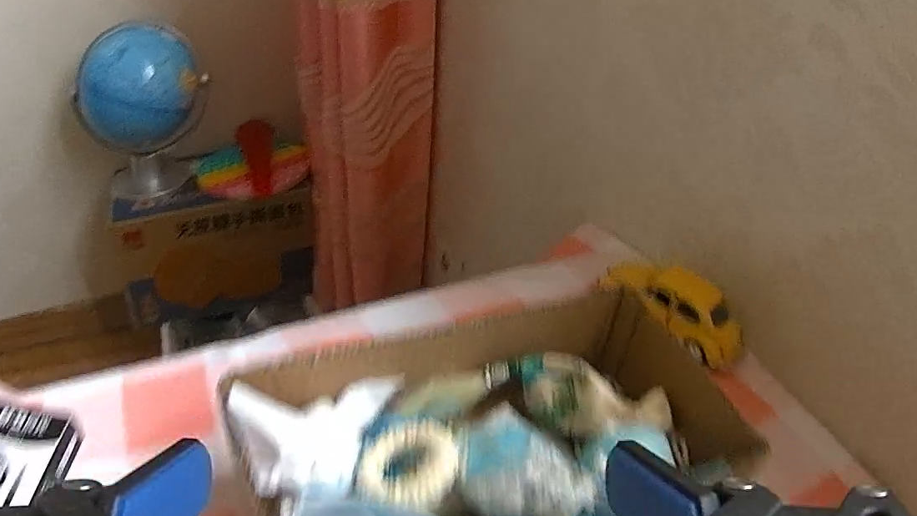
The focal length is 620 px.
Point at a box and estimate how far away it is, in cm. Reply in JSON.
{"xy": [199, 255], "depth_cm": 96.5}
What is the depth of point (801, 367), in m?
0.363
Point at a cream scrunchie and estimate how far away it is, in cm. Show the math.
Pixel: (426, 482)
Edges: (361, 453), (458, 472)
Span in the image = √((458 - 361)² + (472 - 453)²) = 99 px
Actual span ≈ 4.5 cm
Distance from the camera = focal length · actual span / span in the image = 620 · 4.5 / 99 = 28.2 cm
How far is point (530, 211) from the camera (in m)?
0.664
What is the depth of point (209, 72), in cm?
103.6
